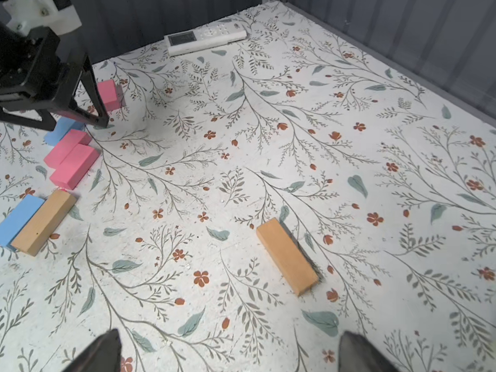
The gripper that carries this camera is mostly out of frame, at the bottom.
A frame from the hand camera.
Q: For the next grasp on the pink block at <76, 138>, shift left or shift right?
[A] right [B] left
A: B
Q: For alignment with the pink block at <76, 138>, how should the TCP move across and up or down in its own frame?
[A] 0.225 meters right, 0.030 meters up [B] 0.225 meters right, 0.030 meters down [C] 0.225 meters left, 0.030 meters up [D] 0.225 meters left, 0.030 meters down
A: D
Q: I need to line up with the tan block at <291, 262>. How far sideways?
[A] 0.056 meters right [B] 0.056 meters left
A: A
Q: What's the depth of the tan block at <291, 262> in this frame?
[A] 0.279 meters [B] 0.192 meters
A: A
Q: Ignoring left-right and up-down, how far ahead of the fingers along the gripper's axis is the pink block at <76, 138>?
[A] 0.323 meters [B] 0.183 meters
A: A
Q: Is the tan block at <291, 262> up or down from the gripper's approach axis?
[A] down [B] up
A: A
